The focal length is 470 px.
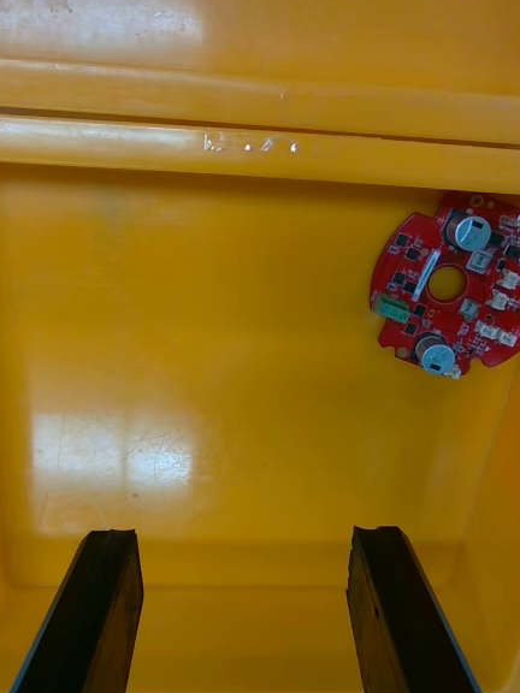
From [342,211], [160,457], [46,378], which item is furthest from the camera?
[160,457]

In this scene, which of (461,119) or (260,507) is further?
(260,507)

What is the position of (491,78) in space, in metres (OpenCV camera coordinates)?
(0.107, -0.123, 0.212)

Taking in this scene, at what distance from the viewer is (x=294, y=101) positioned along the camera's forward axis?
0.501 ft

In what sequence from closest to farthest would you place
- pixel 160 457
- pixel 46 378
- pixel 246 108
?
pixel 246 108
pixel 46 378
pixel 160 457

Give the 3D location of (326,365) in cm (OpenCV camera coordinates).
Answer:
(3.7, 1.0, 26.4)

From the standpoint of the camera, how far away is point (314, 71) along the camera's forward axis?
20.6 cm

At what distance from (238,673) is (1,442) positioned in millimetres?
192

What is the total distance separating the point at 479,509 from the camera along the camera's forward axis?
0.307 m

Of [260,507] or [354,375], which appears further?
[260,507]

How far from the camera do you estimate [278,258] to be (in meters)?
0.238

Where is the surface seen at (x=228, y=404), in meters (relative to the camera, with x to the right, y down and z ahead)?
(-0.018, 0.033, 0.270)

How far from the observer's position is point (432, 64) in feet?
0.682

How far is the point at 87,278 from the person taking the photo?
23.6 centimetres

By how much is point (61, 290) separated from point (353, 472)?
19.8 cm

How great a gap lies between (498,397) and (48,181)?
269 mm

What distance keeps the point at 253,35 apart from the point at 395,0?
0.063 meters

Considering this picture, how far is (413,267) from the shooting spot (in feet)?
0.787

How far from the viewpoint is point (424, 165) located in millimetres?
164

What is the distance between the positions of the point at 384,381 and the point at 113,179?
17.9 centimetres

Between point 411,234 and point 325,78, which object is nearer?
point 325,78

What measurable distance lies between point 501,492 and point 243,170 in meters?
0.246

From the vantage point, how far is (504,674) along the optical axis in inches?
11.56
